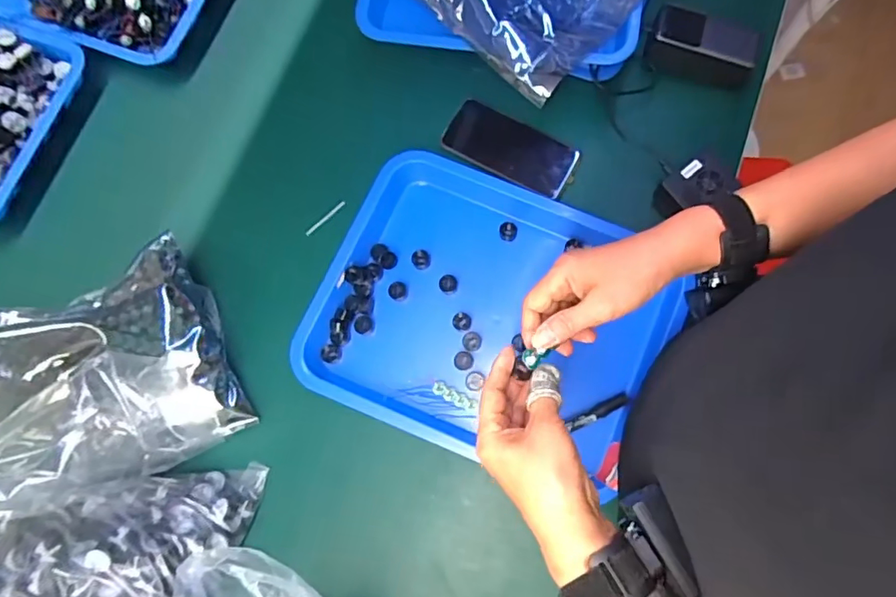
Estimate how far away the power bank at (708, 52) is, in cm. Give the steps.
Edge pixels: (647, 33), (756, 64)
True size: about 13.4 cm
Apparent size = sqrt((756 - 647)^2 + (64 - 33)^2) = 113 px
Focal length: about 510 px
Depth = focal length * true size / apparent size = 510 * 13.4 / 113 = 60.5 cm
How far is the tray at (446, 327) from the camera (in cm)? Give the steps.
Edge pixels: (332, 261), (640, 385)
True size: about 37.4 cm
Apparent size = sqrt((640 - 332)^2 + (385 - 261)^2) = 332 px
Depth = focal length * true size / apparent size = 510 * 37.4 / 332 = 57.5 cm
